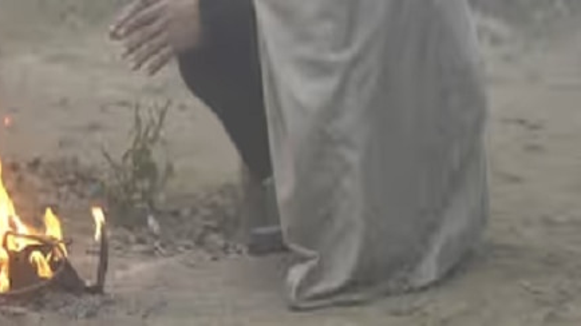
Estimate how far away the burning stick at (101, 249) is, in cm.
1037.9
